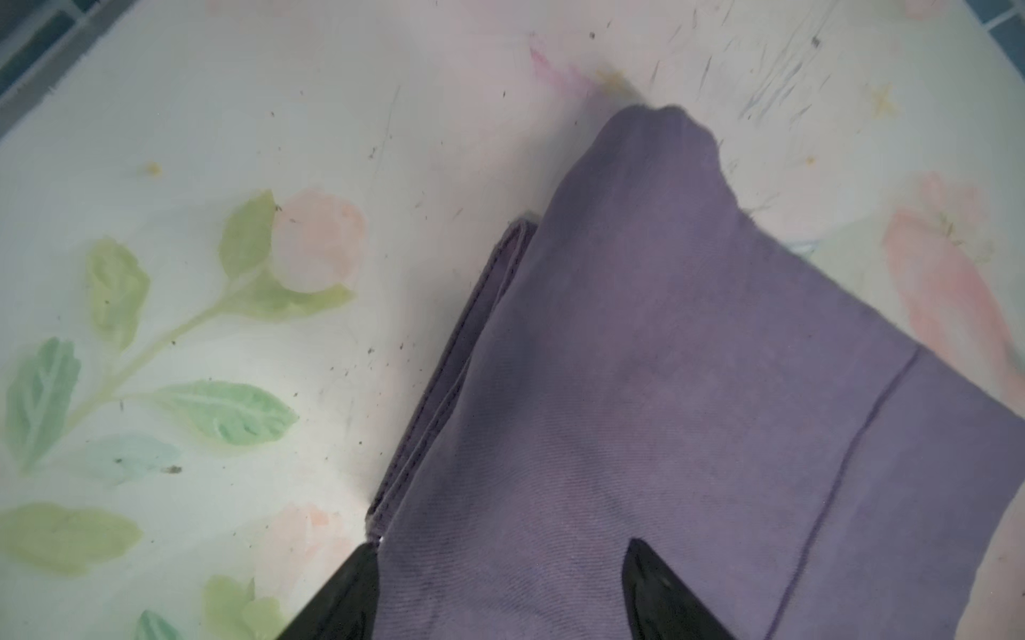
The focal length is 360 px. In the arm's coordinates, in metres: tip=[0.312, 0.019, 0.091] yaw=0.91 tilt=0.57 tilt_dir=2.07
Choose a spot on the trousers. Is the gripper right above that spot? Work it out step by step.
Trousers: at (692, 387)
Where the gripper would land: (463, 454)
Offset right in the image ≈ 0.097 m
Offset up in the image ≈ 0.032 m
Image right, in the arm's axes = (cos(yaw), sin(yaw)) = (cos(0.91), sin(0.91)) = (0.614, 0.790)
Image up, in the arm's axes = (-sin(yaw), cos(yaw)) = (-0.790, 0.614)
Move = offset right × image right + offset up × image up = 0.097 × (0.614, 0.790) + 0.032 × (-0.790, 0.614) = (0.034, 0.096) m
New position = tip + move = (0.312, 0.019) + (0.034, 0.096) = (0.346, 0.115) m
Length of the move = √(0.034² + 0.096²) = 0.102 m
Lined up (within 0.02 m)? 0.102 ≥ 0.02, so no
